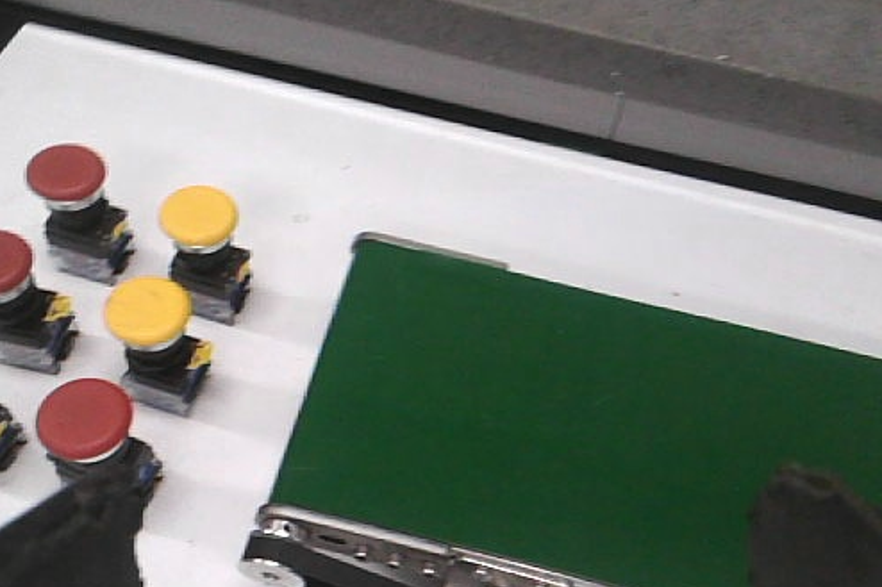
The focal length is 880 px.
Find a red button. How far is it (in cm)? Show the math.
Pixel: (83, 416)
Endpoints: (83, 379), (83, 459)
Apparent size = 459 - 379 = 80 px
Physical size ~ 3.5 cm
Depth = focal length * physical size / apparent size = 880 * 3.5 / 80 = 38.5 cm
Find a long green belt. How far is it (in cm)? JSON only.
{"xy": [582, 434], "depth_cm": 39.7}
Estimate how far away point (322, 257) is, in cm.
52.1
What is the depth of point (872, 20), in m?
0.561
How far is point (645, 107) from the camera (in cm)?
56.4
